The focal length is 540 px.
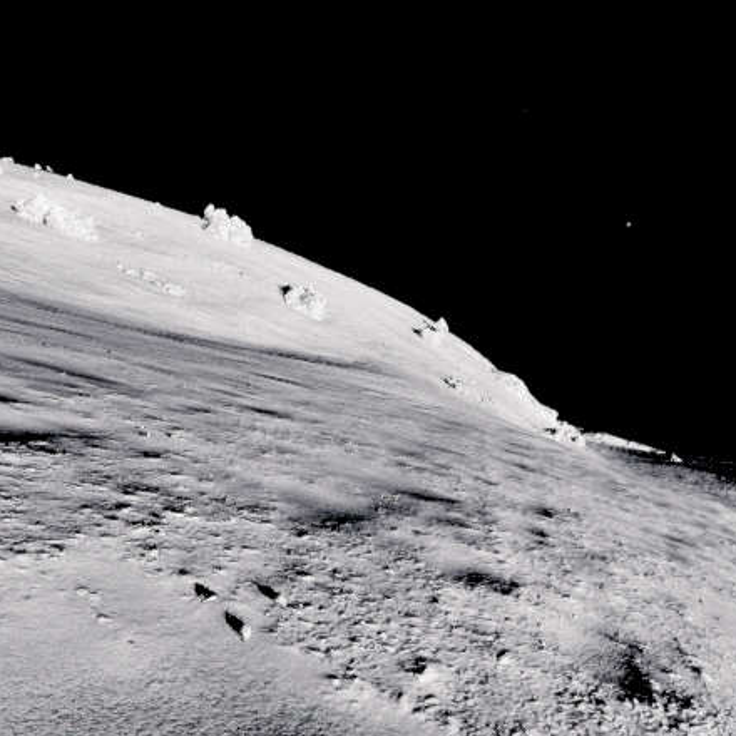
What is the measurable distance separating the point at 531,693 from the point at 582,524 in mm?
5206

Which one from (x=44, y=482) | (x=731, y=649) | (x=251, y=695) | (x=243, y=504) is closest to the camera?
(x=251, y=695)

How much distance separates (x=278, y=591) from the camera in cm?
256

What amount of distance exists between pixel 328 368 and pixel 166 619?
950 inches

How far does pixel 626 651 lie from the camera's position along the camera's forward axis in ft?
10.4

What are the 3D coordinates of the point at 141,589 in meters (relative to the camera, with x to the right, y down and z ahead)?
(-0.94, 0.94, 2.25)

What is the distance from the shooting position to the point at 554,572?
4.29 m

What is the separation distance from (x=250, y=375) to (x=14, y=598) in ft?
33.5

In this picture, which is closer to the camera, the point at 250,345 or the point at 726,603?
the point at 726,603

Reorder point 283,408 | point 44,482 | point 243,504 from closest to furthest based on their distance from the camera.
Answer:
point 44,482
point 243,504
point 283,408

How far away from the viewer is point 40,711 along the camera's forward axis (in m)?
1.49

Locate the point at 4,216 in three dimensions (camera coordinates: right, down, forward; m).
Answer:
(-31.33, -12.75, 50.71)

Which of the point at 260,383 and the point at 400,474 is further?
the point at 260,383

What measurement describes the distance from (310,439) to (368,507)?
238 centimetres

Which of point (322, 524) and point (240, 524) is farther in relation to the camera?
point (322, 524)

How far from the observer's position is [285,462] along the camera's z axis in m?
5.14

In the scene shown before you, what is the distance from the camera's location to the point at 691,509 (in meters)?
17.6

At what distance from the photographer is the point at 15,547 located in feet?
7.58

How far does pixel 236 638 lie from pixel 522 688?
4.35ft

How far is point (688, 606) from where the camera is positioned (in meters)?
4.73

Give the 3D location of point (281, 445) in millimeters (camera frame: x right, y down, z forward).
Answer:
(-913, 869, 5823)

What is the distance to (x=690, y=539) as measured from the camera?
9259mm

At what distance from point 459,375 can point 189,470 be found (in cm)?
7051
